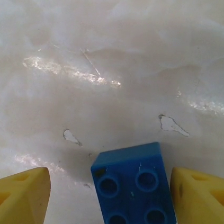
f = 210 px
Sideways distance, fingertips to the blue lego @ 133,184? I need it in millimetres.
Right: 9 mm

